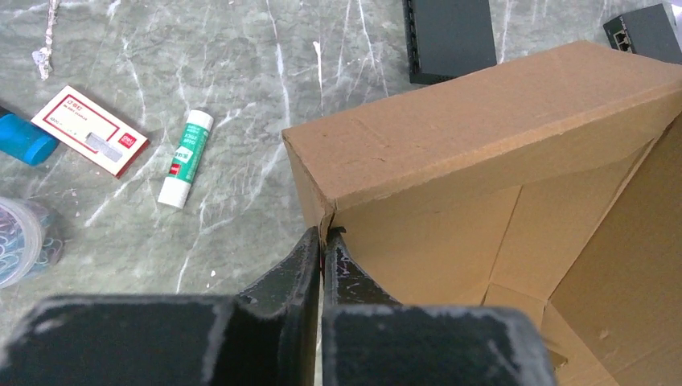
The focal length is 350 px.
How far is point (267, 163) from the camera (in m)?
0.32
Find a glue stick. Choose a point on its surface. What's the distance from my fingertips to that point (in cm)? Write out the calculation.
Where the fingertips would meet: pixel (325, 236), depth ~ 14.9 cm
Glue stick: pixel (178, 180), depth ~ 27.4 cm
Ahead = object depth - fingertip depth = 27.4 - 14.9 = 12.5 cm
Right of the fingertips ~ -12.1 cm
Down from the fingertips ~ -2.9 cm
Distance = sqrt(ahead**2 + right**2 + down**2) = sqrt(12.5**2 + (-12.1)**2 + (-2.9)**2) = 17.6 cm
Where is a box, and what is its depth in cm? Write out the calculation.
Position in the image: (71, 118)
Edges: (78, 150), (104, 110)
Size in pixels = sqrt((104 - 78)**2 + (150 - 110)**2) = 48 px
Physical size ~ 3.6 cm
Depth = focal length * physical size / size in pixels = 350 * 3.6 / 48 = 26.2 cm
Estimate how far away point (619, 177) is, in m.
0.21
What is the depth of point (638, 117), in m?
0.16
